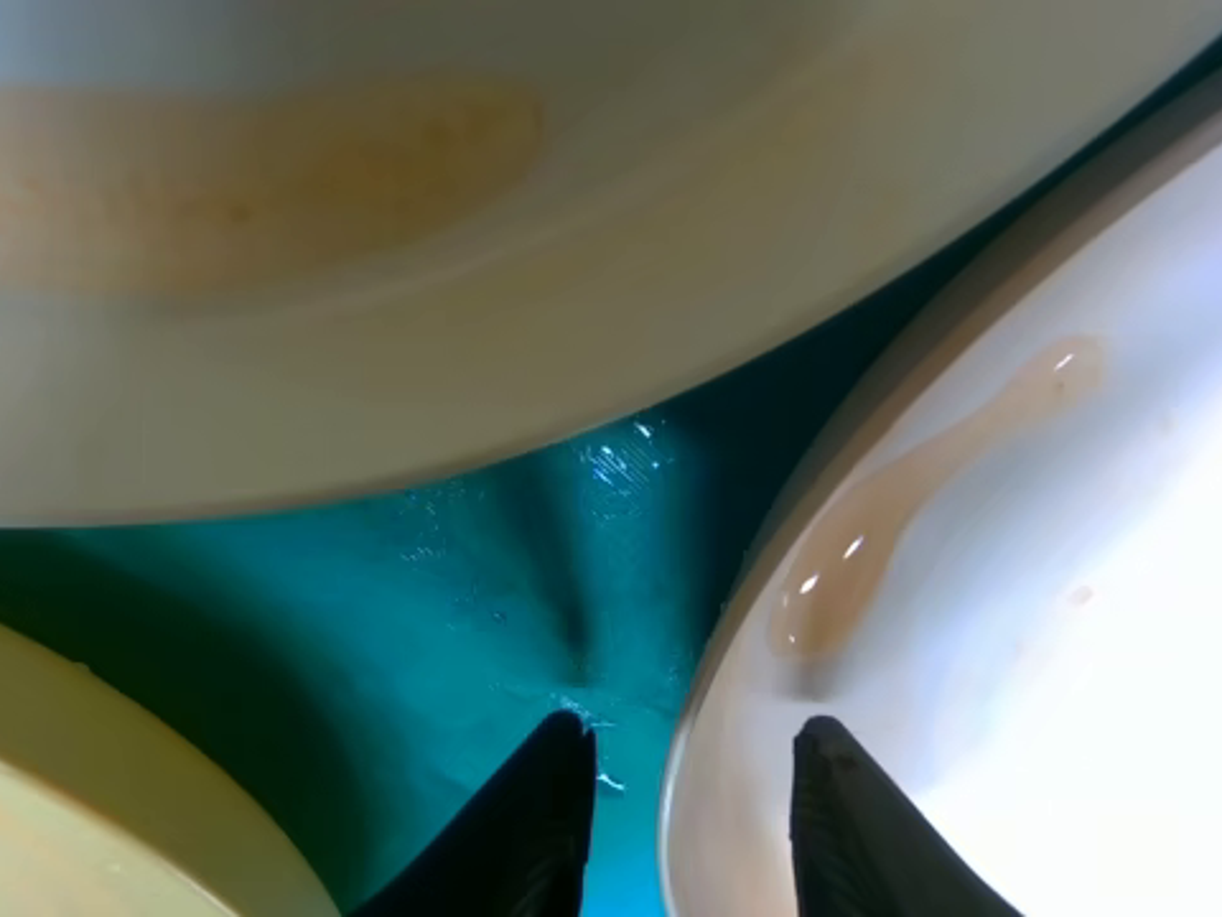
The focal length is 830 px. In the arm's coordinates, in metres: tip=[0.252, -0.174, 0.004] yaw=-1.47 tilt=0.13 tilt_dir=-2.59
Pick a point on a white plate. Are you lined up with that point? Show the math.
White plate: at (1200, 510)
Spot straight below the gripper: (684, 723)
Gap right in the picture ≈ 0.059 m
Gap up in the picture ≈ 0.025 m
Picture right, in the arm's axes = (cos(yaw), sin(yaw)) = (cos(-1.47), sin(-1.47)) = (0.101, -0.995)
Picture up, in the arm's axes = (-sin(yaw), cos(yaw)) = (0.995, 0.101)
Move = gap right · picture right + gap up · picture up = 0.059 · (0.101, -0.995) + 0.025 · (0.995, 0.101) = (0.031, -0.056) m
Target = tip + move = (0.252, -0.174) + (0.031, -0.056) = (0.283, -0.230) m
Distance to move = √(0.031² + (-0.056)²) = 0.064 m
Lined up (within 0.02 m)? 0.064 ≥ 0.02, so no
